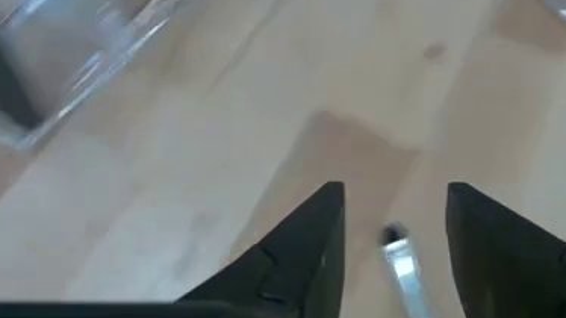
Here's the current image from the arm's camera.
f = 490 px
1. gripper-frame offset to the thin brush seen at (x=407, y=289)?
Right by 1.0 centimetres, down by 6.8 centimetres, forward by 5.6 centimetres
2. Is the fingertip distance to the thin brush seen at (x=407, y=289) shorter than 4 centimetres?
Nope
